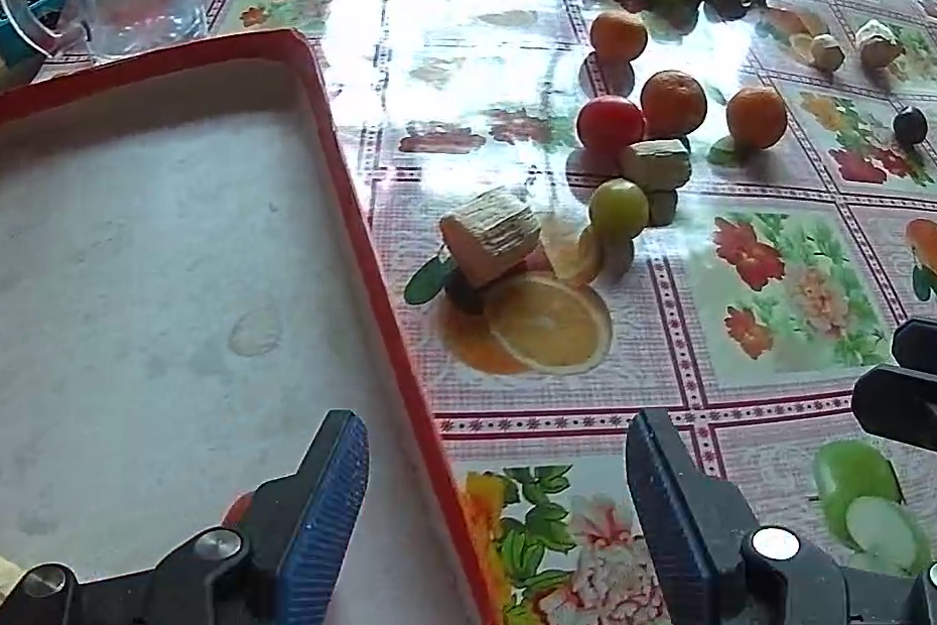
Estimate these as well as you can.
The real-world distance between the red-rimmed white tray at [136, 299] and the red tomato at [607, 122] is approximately 22.0 centimetres.
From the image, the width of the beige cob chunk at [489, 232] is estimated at 3.4 centimetres.
